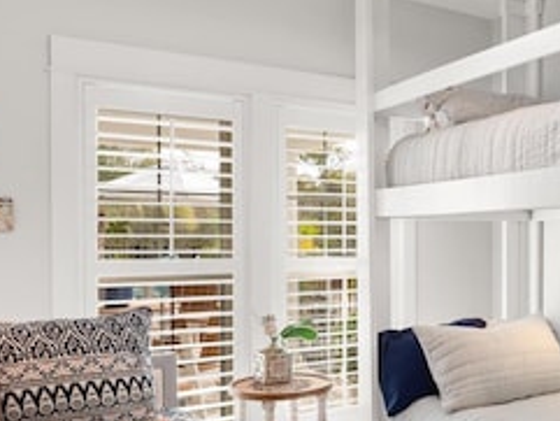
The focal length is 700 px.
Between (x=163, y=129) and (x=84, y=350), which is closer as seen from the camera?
(x=84, y=350)

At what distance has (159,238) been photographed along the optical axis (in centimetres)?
334

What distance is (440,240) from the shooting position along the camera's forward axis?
3.83 meters

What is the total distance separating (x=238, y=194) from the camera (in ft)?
11.4

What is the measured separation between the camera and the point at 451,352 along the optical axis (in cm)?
281

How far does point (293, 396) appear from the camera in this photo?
280 centimetres

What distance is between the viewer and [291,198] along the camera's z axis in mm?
3606

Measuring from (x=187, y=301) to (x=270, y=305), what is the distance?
384 millimetres

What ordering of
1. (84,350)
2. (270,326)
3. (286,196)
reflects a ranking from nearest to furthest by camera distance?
(84,350)
(270,326)
(286,196)

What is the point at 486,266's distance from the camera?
394 cm

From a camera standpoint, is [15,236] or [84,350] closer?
[84,350]

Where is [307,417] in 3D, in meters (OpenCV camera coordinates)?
(0.16, 1.06, 3.57)

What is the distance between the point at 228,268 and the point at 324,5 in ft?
4.60

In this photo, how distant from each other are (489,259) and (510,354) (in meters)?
1.18

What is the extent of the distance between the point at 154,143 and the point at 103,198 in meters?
0.33

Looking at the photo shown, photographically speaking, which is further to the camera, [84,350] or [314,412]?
[314,412]

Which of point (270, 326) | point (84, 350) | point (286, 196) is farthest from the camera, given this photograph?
point (286, 196)

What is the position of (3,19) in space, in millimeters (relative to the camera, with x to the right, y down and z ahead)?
(-1028, -734, 3130)

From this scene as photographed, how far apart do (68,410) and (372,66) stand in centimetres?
183

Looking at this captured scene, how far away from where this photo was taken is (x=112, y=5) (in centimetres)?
330

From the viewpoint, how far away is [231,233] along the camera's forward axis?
11.4 feet

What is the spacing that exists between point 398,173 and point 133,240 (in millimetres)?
1204

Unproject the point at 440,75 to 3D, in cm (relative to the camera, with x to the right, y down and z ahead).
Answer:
(62, -52, 266)
